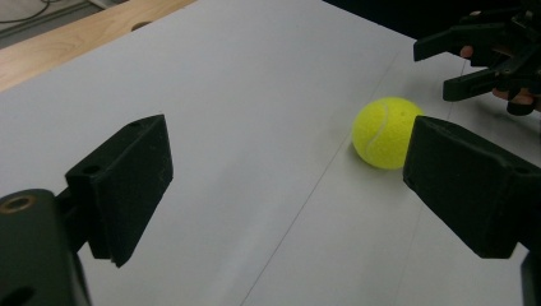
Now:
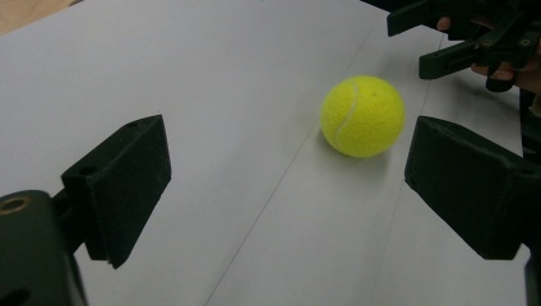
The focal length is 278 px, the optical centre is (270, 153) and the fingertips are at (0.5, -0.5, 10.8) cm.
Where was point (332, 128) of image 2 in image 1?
[363, 142]
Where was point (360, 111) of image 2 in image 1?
[390, 128]
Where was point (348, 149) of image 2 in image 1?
[377, 161]
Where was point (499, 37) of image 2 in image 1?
[518, 66]
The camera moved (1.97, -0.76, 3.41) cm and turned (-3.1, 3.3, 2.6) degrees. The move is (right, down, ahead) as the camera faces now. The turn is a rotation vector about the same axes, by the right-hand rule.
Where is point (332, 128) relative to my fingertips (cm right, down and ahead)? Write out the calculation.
Same point in image 1: (363, 142)
Lens distortion: small
Without the rotation = (363, 142) rotated by (3.1, -3.3, -2.6) degrees = (345, 123)
Parallax in x = 345 - 332 = 13 px
Pixels from centre = 345 - 270 = 75 px
Depth = (focal length * move right - pixels from centre * move ahead) / parallax = (278 * 1.97 - 75 * 3.41) / 13 = (547.66 - 255.75) / 13 = 291.91 / 13 = 22.5 cm
Right of the camera = (x - centre x) * depth / focal length = (332 - 270) * 22.5 / 278 = 5.0 cm
Down from the camera = (y - centre y) * depth / focal length = (128 - 153) * 22.5 / 278 = -2.0 cm
Offset = (right, down, depth) - fingertips = (5.0, -2.0, 22.5) - (0.5, -0.5, 10.8) = (4.5, -1.5, 11.7) cm
Is that point where the fingertips would close? no
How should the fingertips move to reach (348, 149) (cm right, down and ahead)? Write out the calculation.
Same point in image 1: (377, 161)
Lens distortion: small
Without the rotation = (377, 161) rotated by (3.1, -3.3, -2.6) degrees = (359, 142)
Parallax in x = 359 - 348 = 11 px
Pixels from centre = 359 - 270 = 89 px
Depth = (focal length * move right - pixels from centre * move ahead) / parallax = (278 * 1.97 - 89 * 3.41) / 11 = (547.66 - 303.49) / 11 = 244.17 / 11 = 22.2 cm
Right of the camera = (x - centre x) * depth / focal length = (348 - 270) * 22.2 / 278 = 6.2 cm
Down from the camera = (y - centre y) * depth / focal length = (149 - 153) * 22.2 / 278 = -0.3 cm
Offset = (right, down, depth) - fingertips = (6.2, -0.3, 22.2) - (0.5, -0.5, 10.8) = (5.7, 0.2, 11.4) cm
Is that point where the fingertips would close? no
